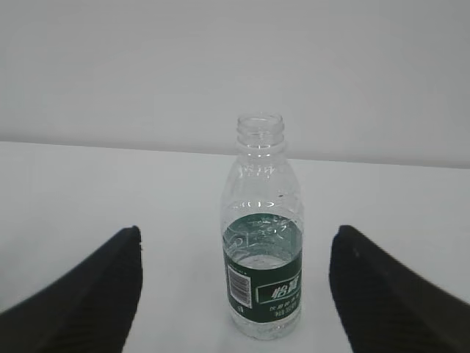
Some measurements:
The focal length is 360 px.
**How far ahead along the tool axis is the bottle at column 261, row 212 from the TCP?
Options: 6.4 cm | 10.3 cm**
10.3 cm

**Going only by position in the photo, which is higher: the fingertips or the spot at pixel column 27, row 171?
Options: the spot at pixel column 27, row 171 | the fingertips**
the spot at pixel column 27, row 171

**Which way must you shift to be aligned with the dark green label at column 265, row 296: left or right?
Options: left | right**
right

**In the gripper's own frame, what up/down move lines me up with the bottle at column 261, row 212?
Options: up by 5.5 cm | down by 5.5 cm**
down by 5.5 cm

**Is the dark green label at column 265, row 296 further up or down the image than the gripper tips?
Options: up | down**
down

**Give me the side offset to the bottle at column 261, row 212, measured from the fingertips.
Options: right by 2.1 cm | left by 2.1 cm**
right by 2.1 cm

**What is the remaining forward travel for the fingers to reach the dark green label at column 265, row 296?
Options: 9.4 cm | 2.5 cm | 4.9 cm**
9.4 cm

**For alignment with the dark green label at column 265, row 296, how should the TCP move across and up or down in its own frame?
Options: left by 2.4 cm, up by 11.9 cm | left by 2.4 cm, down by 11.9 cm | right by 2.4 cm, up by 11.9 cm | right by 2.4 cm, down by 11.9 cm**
right by 2.4 cm, down by 11.9 cm

